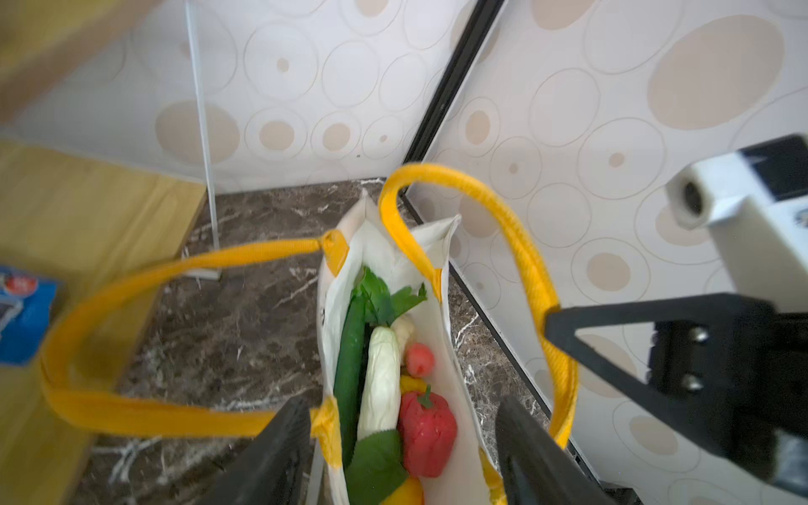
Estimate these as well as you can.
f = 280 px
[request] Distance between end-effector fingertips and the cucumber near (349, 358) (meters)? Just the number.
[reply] 0.264
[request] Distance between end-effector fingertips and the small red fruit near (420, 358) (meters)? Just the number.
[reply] 0.285
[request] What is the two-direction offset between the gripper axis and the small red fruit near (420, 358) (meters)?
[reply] 0.029 right and 0.191 down
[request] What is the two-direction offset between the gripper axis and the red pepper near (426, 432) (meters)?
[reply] 0.029 right and 0.196 down
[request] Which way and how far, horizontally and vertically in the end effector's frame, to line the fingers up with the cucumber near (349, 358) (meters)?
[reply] 0.058 left and 0.172 down
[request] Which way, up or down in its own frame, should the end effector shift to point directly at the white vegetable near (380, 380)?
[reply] down
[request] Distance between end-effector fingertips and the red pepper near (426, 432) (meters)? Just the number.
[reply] 0.232
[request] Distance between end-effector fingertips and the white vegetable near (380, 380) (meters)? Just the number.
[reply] 0.235
